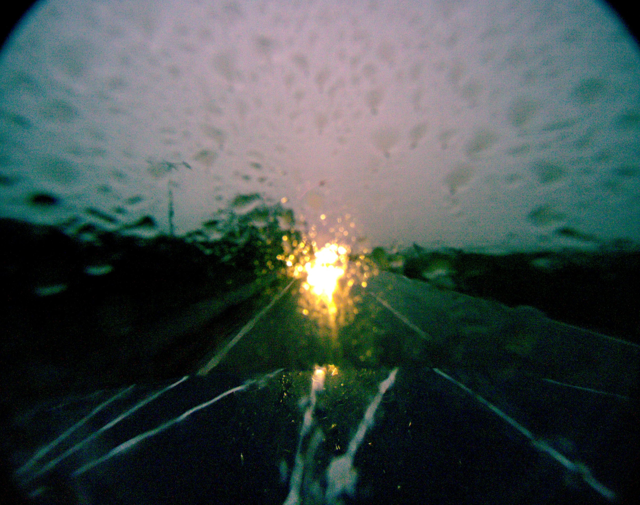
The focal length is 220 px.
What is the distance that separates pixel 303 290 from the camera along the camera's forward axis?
33.7 feet

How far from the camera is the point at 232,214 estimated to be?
32.0 m

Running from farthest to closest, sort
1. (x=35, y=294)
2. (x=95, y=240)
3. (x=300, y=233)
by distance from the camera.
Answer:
(x=300, y=233)
(x=95, y=240)
(x=35, y=294)

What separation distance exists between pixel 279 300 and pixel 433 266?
121ft

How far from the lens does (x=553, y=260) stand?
50693mm

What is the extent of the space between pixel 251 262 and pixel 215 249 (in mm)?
4885

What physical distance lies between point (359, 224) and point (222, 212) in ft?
100

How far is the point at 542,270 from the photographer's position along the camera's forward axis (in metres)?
28.5

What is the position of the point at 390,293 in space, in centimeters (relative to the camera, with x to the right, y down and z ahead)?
(286, 158, 921)

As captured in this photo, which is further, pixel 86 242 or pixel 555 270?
pixel 555 270

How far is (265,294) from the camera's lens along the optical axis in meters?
10.1

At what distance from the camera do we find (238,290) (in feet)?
42.1

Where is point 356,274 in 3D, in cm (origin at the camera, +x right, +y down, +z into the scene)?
(266, 146, 1704)

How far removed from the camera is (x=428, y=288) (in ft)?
36.0

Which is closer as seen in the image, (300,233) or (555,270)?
(555,270)

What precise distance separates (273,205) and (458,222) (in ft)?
132

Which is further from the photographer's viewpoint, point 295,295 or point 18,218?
point 18,218

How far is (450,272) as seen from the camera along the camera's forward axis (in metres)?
27.5

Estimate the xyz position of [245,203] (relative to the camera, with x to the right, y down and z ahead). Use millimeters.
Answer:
(-10316, -6974, 30434)

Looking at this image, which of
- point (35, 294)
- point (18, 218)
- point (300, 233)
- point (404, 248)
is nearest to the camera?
point (404, 248)

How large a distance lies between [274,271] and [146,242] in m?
11.9

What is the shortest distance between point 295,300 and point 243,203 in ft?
80.7

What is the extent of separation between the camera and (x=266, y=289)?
36.8 feet
